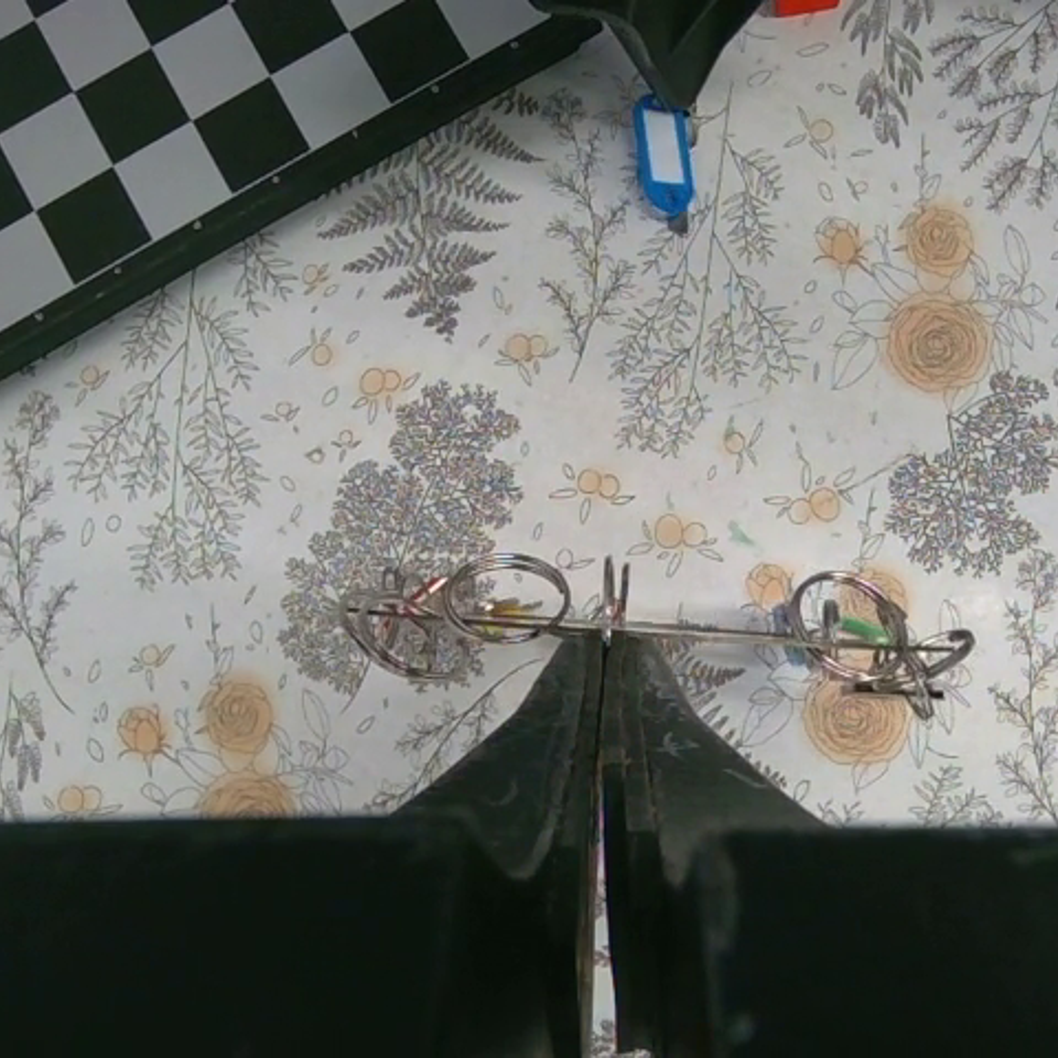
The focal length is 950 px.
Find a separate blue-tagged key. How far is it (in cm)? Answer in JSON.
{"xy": [662, 126], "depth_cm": 37.0}
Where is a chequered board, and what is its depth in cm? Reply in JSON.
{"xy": [25, 133], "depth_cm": 37.2}
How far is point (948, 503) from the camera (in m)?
0.365
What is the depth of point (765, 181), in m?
0.379
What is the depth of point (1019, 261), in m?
0.372
